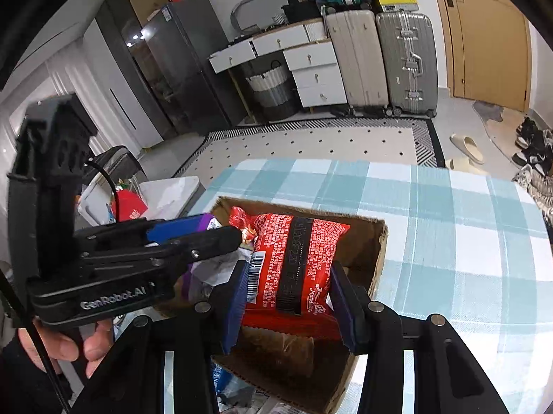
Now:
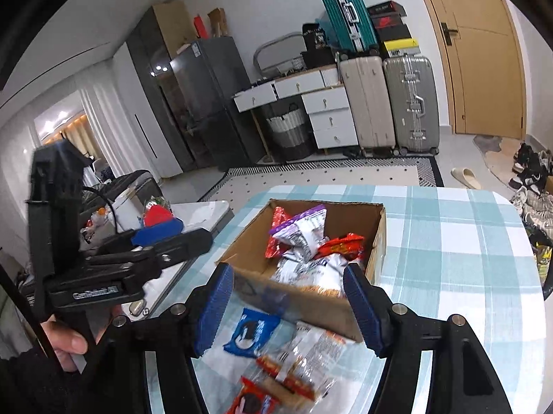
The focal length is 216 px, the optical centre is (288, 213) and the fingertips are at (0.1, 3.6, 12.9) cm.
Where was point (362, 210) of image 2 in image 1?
[358, 224]
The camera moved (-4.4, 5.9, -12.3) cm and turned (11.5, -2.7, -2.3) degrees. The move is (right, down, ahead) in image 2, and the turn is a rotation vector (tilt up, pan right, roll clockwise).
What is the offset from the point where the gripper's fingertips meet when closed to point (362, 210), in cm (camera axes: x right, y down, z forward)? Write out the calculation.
Match in image 1: (358, 224)
Lens distortion: small
Corrected for the turn = (358, 224) rotated by (-11.5, 2.7, 2.3) degrees = (371, 272)
Disparity in y = 272 - 210 = 62 px
Pixels from centre = 272 - 213 = 59 px
Depth = (focal length * move down - pixels from centre * move ahead) / disparity = (216 * 5.9 - 59 * (-12.3)) / 62 = (1274.4 - (-725.7)) / 62 = 2000.1 / 62 = 32.3 cm
Right of the camera ≈ 11.5 cm
Down from the camera ≈ -0.5 cm
Offset = (right, down, depth) - fingertips = (11.5, -0.5, 32.3) - (0.1, 3.6, 12.9) = (11.4, -4.1, 19.4) cm
Between the fingers? no
